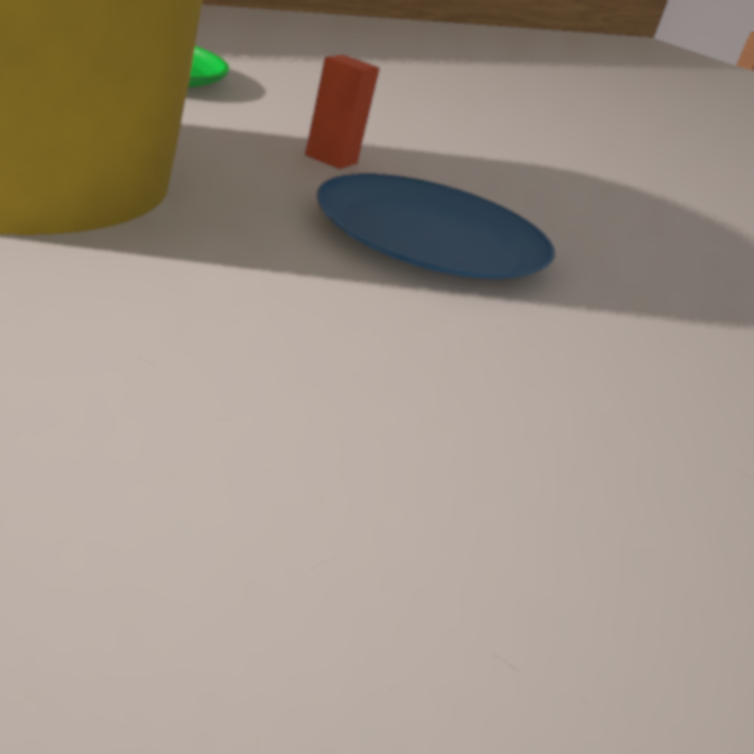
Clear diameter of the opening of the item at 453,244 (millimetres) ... 135
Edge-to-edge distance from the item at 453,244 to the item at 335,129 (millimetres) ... 35
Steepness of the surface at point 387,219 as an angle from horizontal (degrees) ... 0
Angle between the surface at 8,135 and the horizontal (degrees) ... 87
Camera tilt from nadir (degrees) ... 61
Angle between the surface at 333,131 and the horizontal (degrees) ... 90
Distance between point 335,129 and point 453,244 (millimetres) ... 130
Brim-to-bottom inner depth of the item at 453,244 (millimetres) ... 9
